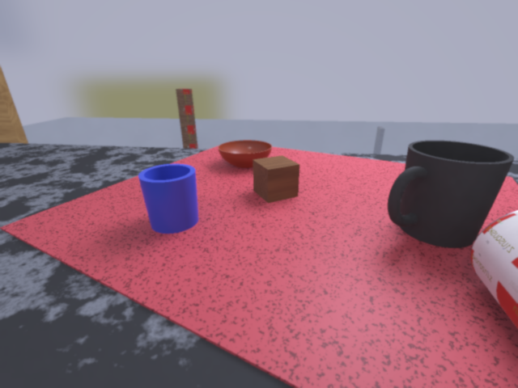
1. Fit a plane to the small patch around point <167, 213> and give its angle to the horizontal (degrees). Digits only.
87
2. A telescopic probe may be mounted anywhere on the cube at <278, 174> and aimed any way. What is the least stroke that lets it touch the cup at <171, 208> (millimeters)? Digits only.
81
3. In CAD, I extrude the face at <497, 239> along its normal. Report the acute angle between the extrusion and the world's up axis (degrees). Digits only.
62
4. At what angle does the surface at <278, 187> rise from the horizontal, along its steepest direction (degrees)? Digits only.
90
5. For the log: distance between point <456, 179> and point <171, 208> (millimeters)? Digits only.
241
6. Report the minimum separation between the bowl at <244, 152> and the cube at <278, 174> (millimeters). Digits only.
62
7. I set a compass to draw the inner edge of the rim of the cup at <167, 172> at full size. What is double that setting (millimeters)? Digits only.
44
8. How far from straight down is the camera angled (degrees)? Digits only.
66
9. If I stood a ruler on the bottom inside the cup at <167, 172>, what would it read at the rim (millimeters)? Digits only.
52
